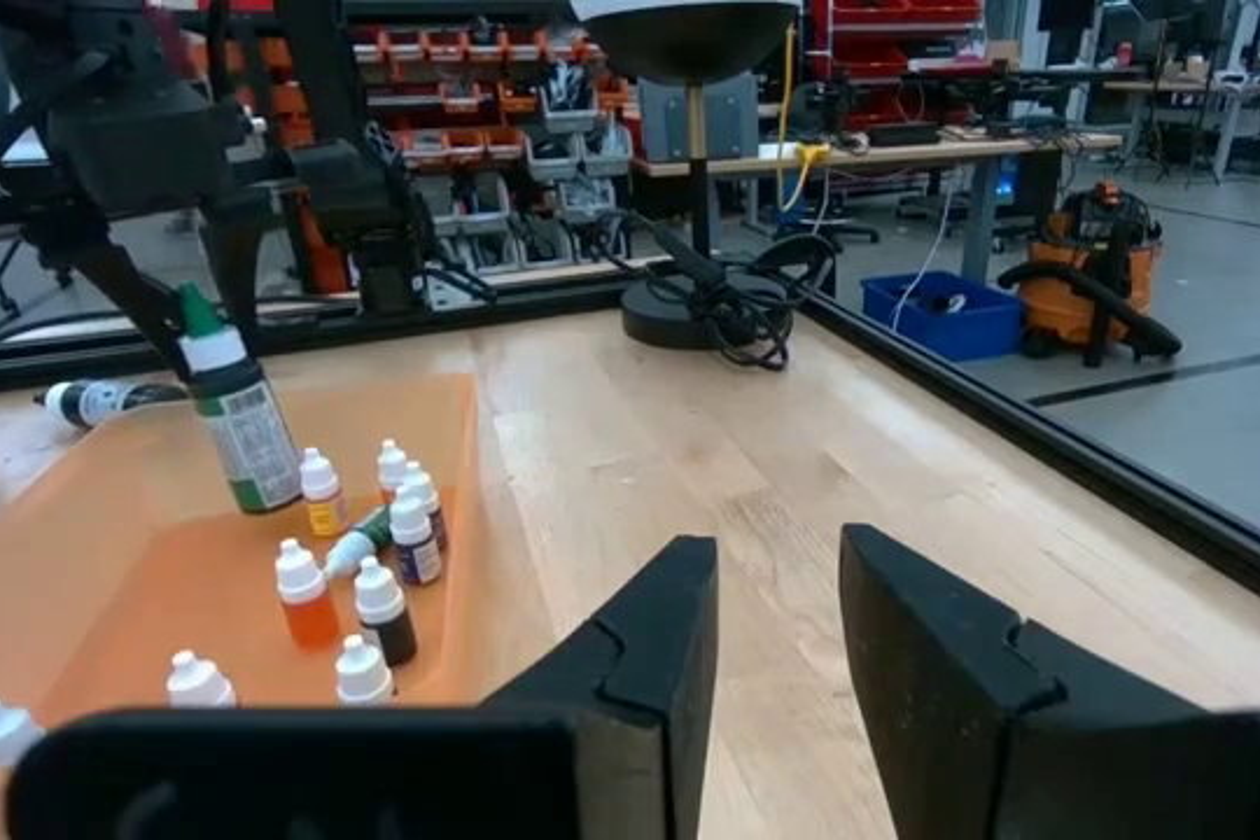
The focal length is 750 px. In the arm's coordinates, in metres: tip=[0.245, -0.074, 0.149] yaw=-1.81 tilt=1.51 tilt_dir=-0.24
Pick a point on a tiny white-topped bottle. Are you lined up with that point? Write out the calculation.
Tiny white-topped bottle: at (5, 733)
Spot straight below the gripper: below the picture
Gap right in the picture ≈ -0.233 m
Gap up in the picture ≈ 0.081 m
Picture right, in the arm's axes = (cos(yaw), sin(yaw)) = (cos(-1.81), sin(-1.81)) = (-0.237, -0.972)
Picture up, in the arm's axes = (-sin(yaw), cos(yaw)) = (0.972, -0.237)
Move = gap right × picture right + gap up × picture up = -0.233 × (-0.237, -0.972) + 0.081 × (0.972, -0.237) = (0.134, 0.207) m
Goal = tip + move = (0.245, -0.074) + (0.134, 0.207) = (0.379, 0.133) m
Length of the move = √(0.134² + 0.207²) = 0.247 m
Lined up (within 0.02 m)? 0.247 ≥ 0.02, so no
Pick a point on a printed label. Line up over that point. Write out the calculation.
Printed label: at (260, 456)
Spot straight below the gripper: below the picture
Gap right in the picture ≈ -0.236 m
Gap up in the picture ≈ 0.242 m
Picture right, in the arm's axes = (cos(yaw), sin(yaw)) = (cos(-1.81), sin(-1.81)) = (-0.237, -0.972)
Picture up, in the arm's axes = (-sin(yaw), cos(yaw)) = (0.972, -0.237)
Move = gap right × picture right + gap up × picture up = -0.236 × (-0.237, -0.972) + 0.242 × (0.972, -0.237) = (0.291, 0.172) m
Goal = tip + move = (0.245, -0.074) + (0.291, 0.172) = (0.536, 0.098) m
Length of the move = √(0.291² + 0.172²) = 0.338 m
Already lined up (within 0.02 m)? 0.338 ≥ 0.02, so no
